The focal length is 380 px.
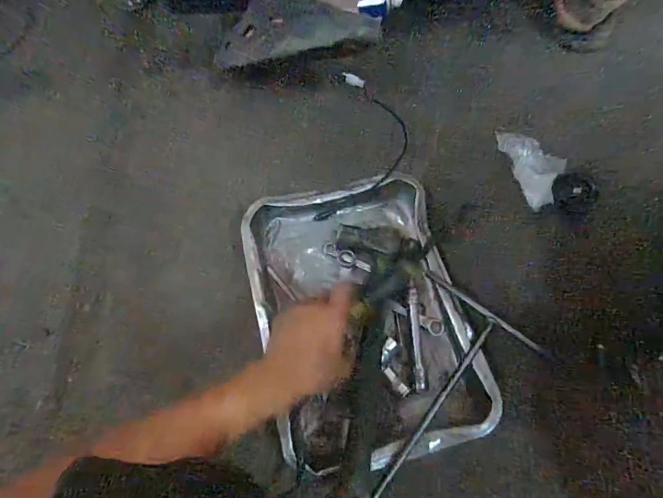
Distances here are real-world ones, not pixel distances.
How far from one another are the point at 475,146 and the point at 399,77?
0.555ft

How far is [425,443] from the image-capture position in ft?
1.417

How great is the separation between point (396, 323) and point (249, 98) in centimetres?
44.8

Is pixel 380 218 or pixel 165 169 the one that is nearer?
pixel 380 218

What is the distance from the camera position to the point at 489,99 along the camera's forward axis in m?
0.610

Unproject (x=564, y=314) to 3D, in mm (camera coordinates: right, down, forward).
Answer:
(268, 75, 442)

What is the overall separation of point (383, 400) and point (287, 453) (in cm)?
12.5

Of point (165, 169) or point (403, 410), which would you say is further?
point (165, 169)

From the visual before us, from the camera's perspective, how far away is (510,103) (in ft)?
1.974

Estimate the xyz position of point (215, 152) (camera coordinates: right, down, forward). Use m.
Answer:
(-0.208, -0.173, 0.692)

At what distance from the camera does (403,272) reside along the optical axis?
50.7 cm

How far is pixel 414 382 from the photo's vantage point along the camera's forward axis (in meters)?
0.473

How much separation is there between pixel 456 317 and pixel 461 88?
0.374m

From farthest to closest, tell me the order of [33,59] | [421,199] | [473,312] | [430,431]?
[33,59] > [421,199] > [473,312] > [430,431]

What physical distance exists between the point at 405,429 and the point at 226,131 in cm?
54.7

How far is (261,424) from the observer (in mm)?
430

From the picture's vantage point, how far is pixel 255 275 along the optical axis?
1.587 feet

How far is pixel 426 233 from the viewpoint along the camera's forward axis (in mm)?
522

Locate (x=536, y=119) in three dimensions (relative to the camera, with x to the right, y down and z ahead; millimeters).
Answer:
(312, -197, 587)

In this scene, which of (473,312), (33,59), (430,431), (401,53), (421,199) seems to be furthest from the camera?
(33,59)

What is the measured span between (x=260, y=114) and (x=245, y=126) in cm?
3.3

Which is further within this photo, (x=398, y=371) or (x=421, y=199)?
(x=421, y=199)

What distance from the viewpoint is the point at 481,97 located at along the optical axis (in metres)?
0.612
